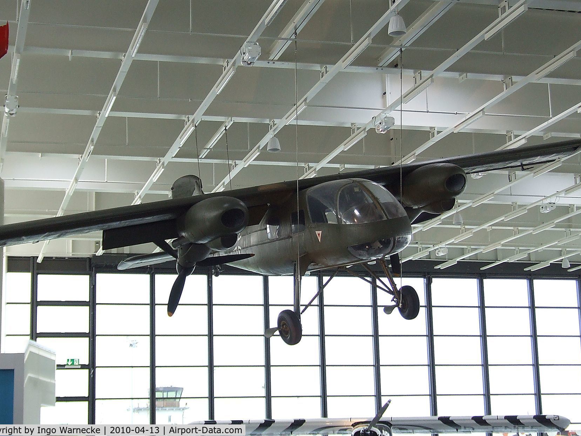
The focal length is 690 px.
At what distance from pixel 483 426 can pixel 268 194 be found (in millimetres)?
10522

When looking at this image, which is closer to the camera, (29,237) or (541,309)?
(29,237)

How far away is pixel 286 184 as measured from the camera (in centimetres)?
757

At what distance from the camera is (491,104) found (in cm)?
978

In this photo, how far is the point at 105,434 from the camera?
4280 millimetres

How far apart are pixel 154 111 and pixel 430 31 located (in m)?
3.89

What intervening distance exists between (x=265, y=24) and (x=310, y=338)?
13.6m

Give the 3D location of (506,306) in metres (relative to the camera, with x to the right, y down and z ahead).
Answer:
(6.71, 2.74, 21.67)

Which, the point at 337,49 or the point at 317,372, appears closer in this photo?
the point at 337,49

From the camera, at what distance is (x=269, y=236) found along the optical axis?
773 cm

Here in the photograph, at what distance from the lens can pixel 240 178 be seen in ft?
45.6

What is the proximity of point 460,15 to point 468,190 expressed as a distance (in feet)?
21.0

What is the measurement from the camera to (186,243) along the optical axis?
7605mm

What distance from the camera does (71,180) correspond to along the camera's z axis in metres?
12.9

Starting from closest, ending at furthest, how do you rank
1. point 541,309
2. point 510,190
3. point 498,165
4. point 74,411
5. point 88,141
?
point 498,165 < point 88,141 < point 510,190 < point 74,411 < point 541,309

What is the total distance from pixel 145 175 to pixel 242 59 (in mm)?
5776

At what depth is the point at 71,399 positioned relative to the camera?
58.4 ft

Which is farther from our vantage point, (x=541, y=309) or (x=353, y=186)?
(x=541, y=309)

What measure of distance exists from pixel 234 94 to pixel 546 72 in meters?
4.18

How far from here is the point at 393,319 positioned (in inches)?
816

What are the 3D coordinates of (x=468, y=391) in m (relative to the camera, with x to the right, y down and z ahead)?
(5.34, 5.18, 20.88)

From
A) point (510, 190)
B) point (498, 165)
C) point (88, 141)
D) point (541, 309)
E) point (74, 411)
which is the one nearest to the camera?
point (498, 165)

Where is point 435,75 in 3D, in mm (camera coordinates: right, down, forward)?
(1845, -1815, 8888)
